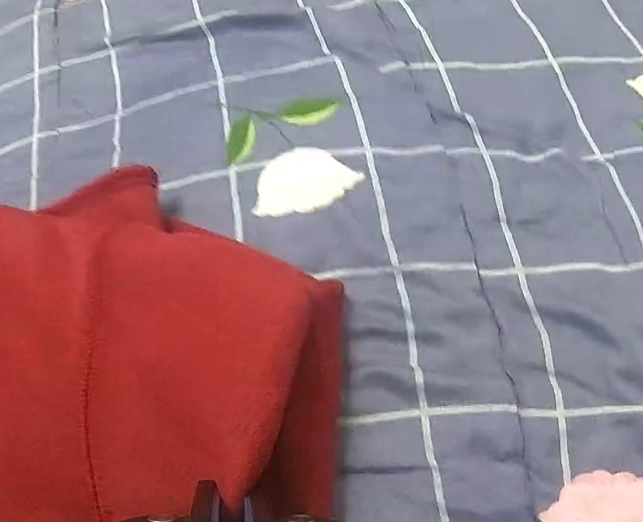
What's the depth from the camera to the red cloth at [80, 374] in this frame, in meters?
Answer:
Its depth is about 0.209 meters.
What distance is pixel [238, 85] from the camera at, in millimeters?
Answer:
Pixel [238, 85] sits about 305 millimeters away.
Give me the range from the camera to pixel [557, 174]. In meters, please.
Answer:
Looks like 0.255 meters.
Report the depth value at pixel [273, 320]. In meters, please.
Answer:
I'd say 0.196 meters.
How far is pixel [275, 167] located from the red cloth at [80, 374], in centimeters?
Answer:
Roughly 13.8 centimeters.
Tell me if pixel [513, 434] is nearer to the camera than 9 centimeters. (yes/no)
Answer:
No
